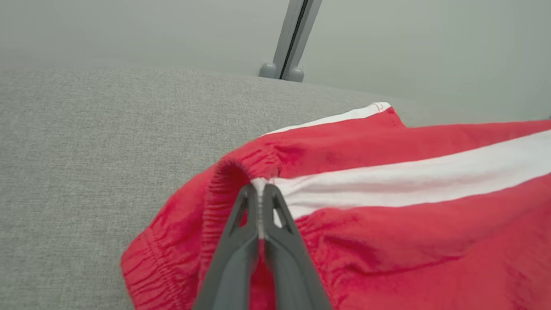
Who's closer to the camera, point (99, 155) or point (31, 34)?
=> point (99, 155)
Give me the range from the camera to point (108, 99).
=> 9.4 inches
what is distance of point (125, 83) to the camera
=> 10.4 inches
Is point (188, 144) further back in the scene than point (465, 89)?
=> no
